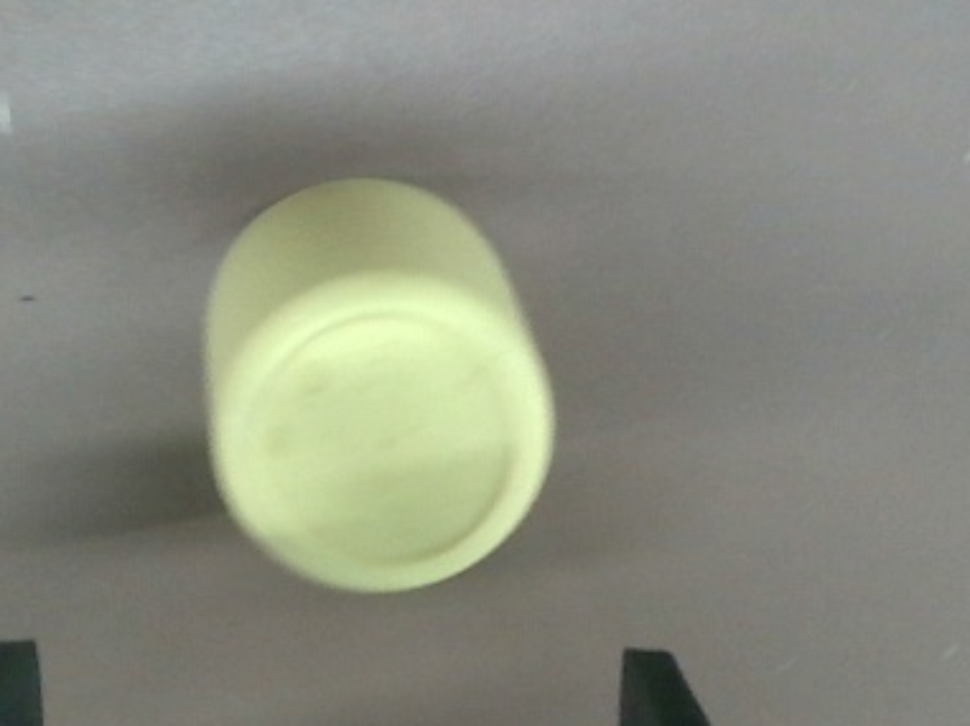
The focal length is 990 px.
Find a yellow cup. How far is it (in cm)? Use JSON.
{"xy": [380, 393], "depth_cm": 15.7}
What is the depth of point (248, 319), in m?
0.172
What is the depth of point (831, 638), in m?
0.273
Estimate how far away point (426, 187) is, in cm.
23.9
